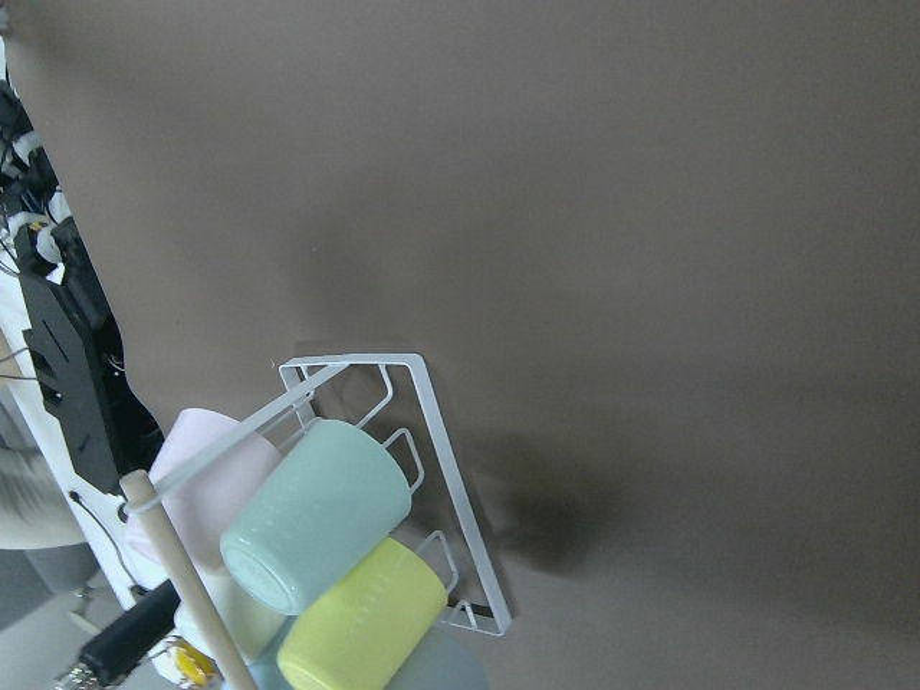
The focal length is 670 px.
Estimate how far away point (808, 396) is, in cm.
30.9
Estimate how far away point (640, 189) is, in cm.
31.0
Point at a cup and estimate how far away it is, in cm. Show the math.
Position in the image: (337, 495)
Edges: (242, 586), (381, 446)
Apparent size = √((381 - 242)² + (586 - 446)²) = 197 px
Physical size ≈ 9.8 cm
Depth = focal length · physical size / apparent size = 670 · 9.8 / 197 = 33.3 cm
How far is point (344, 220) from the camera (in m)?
0.423
